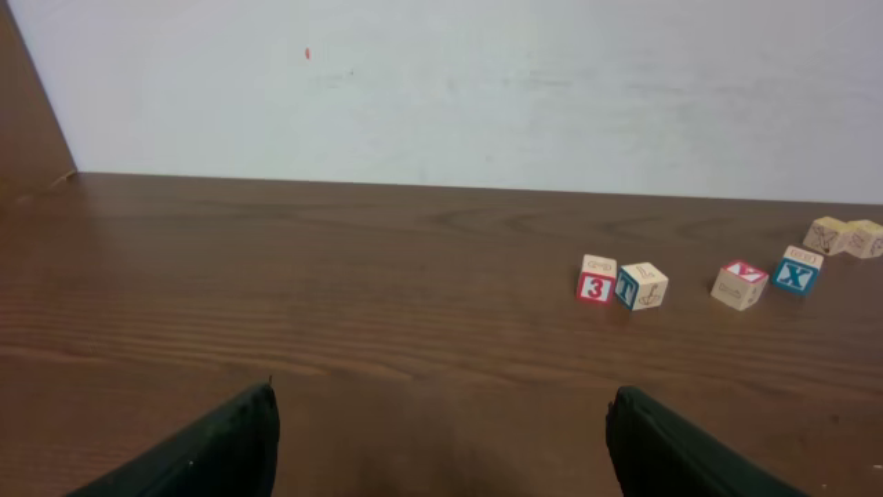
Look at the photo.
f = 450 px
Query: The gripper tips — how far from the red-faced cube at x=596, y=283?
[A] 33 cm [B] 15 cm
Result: [A] 33 cm
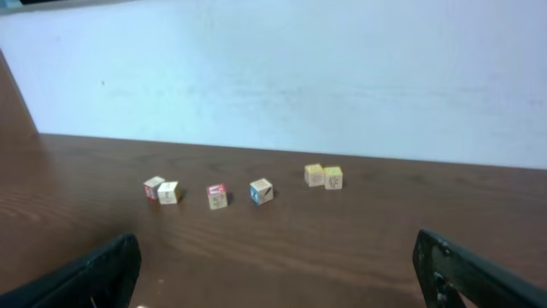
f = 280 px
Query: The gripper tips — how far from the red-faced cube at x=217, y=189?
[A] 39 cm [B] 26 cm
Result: [A] 39 cm
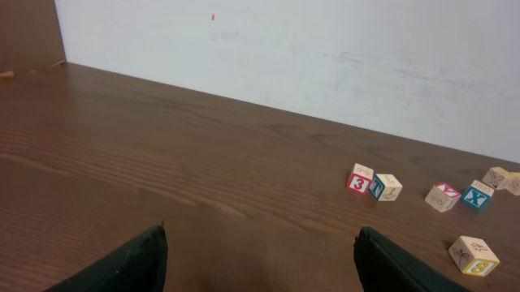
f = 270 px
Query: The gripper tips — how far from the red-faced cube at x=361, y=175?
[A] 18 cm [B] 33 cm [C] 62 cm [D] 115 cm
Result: [B] 33 cm
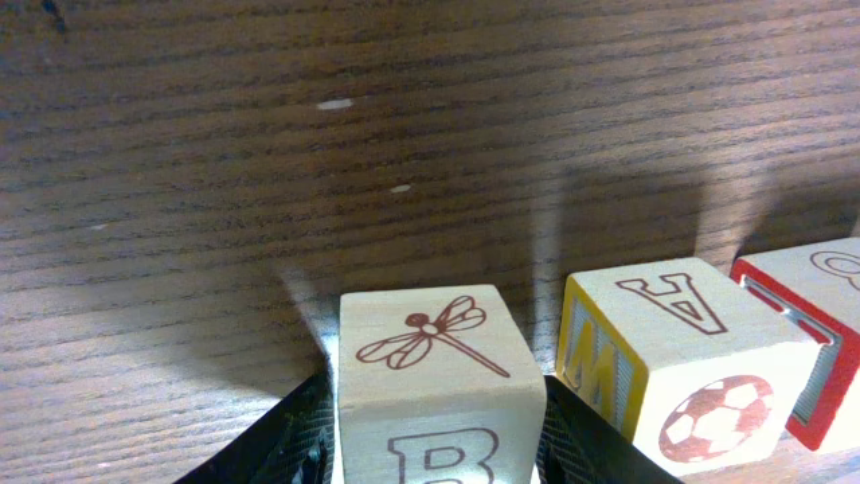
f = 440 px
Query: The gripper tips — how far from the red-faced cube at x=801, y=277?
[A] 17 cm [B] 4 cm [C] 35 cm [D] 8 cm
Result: [D] 8 cm
